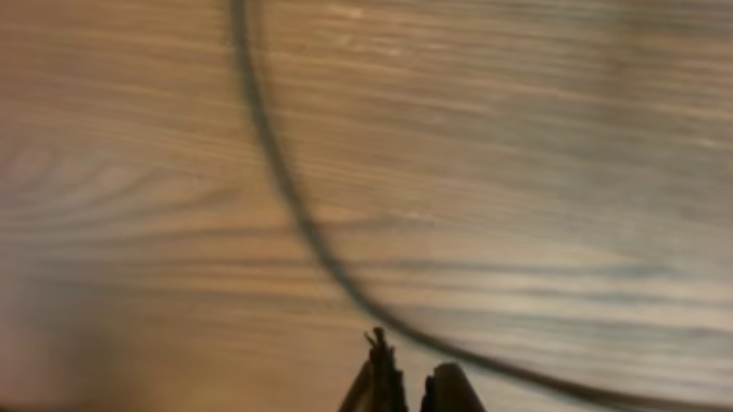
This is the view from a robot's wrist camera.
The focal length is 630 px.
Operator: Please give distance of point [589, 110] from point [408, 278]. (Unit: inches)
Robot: Somewhere around 4.1 inches.
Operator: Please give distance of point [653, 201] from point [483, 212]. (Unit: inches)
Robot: Somewhere around 2.4 inches.
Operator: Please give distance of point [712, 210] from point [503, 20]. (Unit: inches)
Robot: Somewhere around 3.7 inches.
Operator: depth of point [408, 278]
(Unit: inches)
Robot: I'd say 10.3 inches.
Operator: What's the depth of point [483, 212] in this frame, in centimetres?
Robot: Roughly 23.5 centimetres.
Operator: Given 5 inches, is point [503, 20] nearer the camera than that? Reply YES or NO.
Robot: NO.
